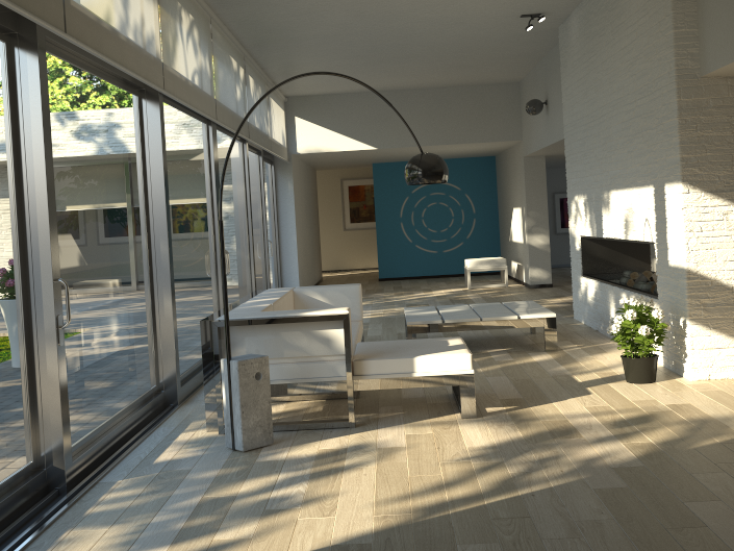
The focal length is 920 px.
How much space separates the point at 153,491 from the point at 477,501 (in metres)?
1.47

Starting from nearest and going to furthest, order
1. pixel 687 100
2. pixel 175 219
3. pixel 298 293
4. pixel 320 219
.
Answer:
pixel 687 100, pixel 175 219, pixel 298 293, pixel 320 219

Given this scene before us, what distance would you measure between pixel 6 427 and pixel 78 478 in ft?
1.94

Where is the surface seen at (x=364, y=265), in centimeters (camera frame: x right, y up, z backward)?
(-5, 24, -2103)

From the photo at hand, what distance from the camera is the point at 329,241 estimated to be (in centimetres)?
2101

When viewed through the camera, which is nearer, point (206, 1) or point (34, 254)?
point (34, 254)

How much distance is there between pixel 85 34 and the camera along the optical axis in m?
4.49

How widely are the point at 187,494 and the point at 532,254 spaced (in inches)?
401

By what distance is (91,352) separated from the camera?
4.84 meters

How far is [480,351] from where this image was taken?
25.6 ft

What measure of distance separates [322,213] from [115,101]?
15511 millimetres

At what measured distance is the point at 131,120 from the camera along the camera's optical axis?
5.82m

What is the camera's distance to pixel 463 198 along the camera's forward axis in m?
17.1

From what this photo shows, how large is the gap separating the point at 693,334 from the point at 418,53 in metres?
5.69

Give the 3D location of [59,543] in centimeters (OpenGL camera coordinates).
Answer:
(-117, -102, -356)

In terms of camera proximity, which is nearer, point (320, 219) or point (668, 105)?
point (668, 105)

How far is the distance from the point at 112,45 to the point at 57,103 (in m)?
0.61

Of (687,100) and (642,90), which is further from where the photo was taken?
(642,90)

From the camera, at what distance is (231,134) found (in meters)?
9.06

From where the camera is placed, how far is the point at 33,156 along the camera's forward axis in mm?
4184

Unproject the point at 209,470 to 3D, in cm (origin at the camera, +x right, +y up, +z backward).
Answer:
(-76, -94, -450)

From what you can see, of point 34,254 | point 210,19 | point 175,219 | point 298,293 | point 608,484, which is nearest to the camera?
point 608,484

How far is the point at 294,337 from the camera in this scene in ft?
17.3
